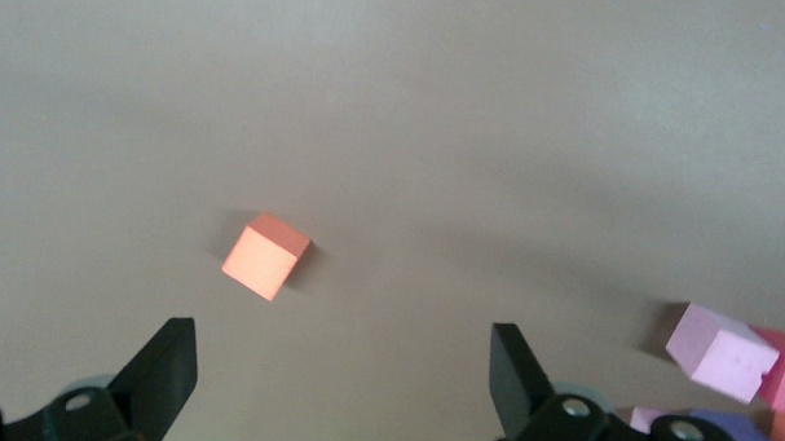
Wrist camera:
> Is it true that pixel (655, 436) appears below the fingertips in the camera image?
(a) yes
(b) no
a
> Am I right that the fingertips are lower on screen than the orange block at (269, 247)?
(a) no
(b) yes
b
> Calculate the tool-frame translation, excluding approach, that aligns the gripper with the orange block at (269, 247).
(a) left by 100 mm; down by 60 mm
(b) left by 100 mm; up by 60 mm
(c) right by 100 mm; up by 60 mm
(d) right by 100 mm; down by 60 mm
a
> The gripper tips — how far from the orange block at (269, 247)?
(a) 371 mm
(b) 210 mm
a
